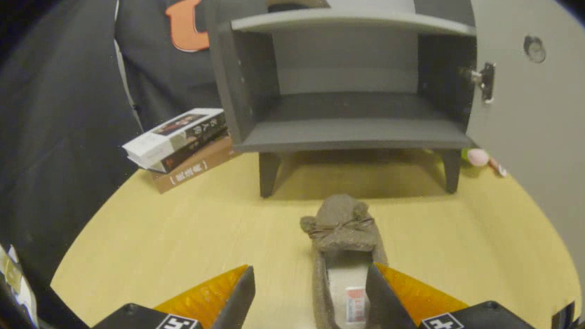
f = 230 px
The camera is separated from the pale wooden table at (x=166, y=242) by 5.4 in.
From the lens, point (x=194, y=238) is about 5.5 in away.
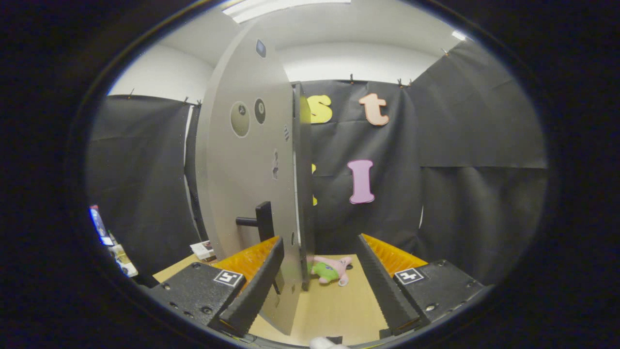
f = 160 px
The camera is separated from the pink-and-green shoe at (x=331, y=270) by 24.3 in.
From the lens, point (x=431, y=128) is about 31.5 in away.
